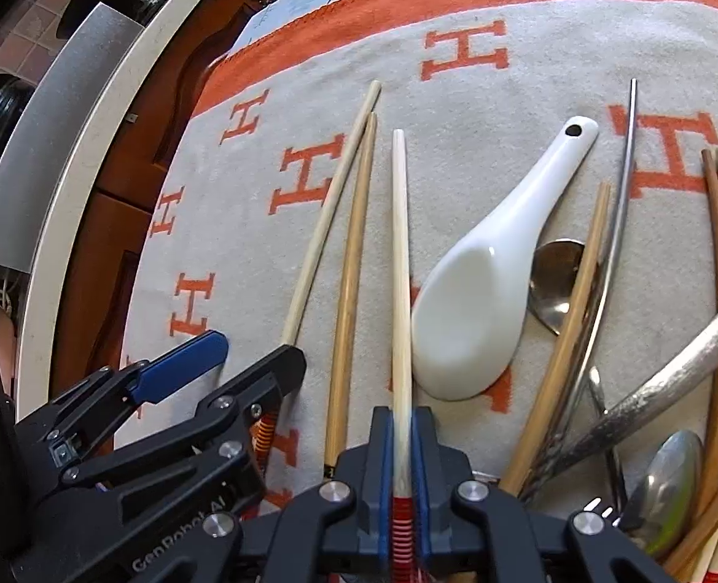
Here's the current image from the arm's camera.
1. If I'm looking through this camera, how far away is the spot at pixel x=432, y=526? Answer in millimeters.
68
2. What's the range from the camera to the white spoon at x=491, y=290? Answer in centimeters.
10.7
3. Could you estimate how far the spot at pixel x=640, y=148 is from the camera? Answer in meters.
0.102
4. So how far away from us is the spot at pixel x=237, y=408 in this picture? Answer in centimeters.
11.7
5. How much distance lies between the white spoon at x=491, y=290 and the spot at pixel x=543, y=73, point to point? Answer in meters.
0.109
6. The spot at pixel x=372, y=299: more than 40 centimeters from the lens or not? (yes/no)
no
